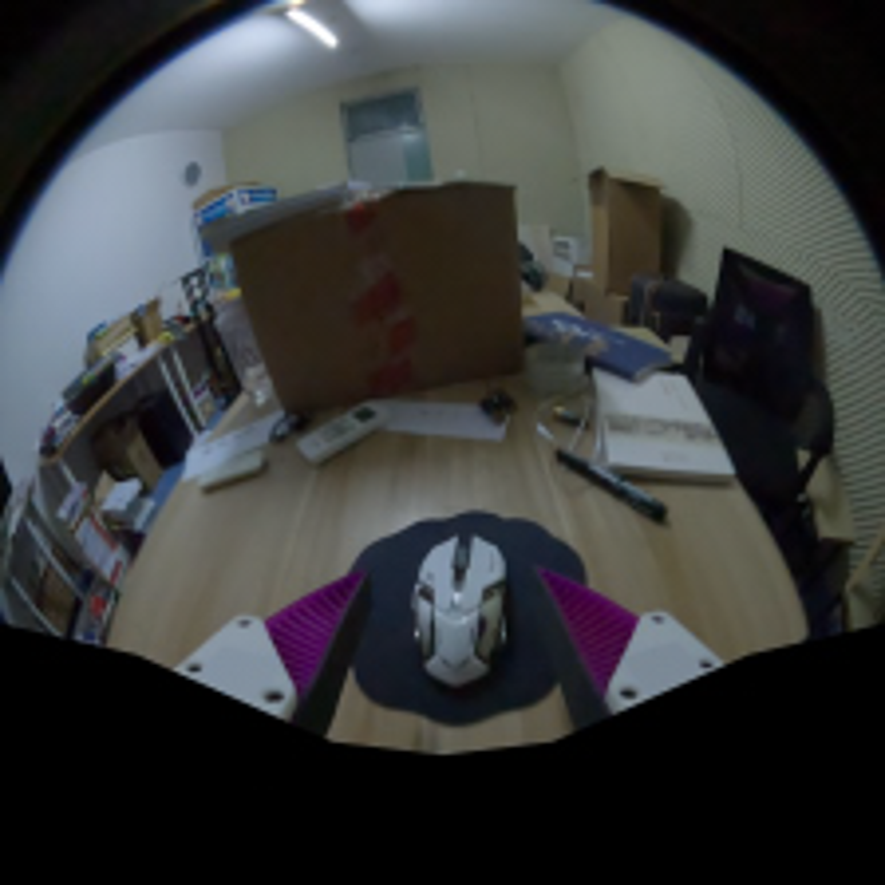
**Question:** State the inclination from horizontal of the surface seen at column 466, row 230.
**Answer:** roughly 89°

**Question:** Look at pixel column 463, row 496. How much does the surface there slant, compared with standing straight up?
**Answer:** roughly 90°

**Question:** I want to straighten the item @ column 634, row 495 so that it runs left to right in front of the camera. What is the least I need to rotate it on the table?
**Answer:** roughly 50°

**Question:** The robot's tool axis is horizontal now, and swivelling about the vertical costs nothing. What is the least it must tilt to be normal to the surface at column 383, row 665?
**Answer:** roughly 89°

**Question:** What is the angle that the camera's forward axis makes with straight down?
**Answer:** roughly 53°

